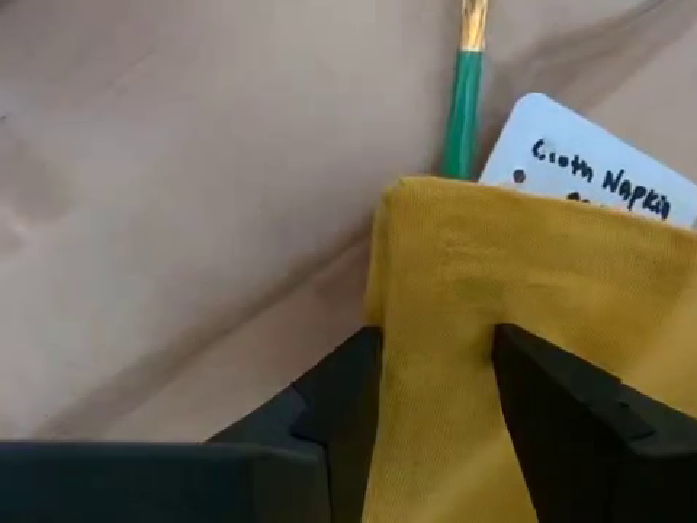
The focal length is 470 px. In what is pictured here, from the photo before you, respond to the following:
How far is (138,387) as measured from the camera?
0.111m

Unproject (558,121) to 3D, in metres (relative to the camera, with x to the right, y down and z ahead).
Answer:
(0.045, -0.030, 0.096)

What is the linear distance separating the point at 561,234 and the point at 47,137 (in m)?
0.112

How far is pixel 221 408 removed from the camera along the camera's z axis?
11.1 cm

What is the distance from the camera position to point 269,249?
0.349 ft

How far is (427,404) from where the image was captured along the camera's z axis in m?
0.104

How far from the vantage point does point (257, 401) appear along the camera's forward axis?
0.111 metres

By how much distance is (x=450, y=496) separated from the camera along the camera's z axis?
0.107 metres

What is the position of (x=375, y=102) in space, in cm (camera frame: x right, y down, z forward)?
(0.6, -3.5, 10.2)

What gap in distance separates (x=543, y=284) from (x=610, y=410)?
0.042 metres

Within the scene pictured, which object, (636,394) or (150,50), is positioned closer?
(636,394)

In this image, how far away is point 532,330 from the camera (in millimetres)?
103

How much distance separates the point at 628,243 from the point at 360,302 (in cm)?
6.1

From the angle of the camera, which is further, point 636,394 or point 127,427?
point 127,427

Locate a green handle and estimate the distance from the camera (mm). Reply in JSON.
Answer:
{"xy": [465, 89], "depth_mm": 99}

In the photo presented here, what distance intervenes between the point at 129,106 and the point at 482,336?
91mm

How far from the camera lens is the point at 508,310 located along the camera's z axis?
10.2cm

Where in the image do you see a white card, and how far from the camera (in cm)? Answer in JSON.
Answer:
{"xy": [591, 164], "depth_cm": 9.8}
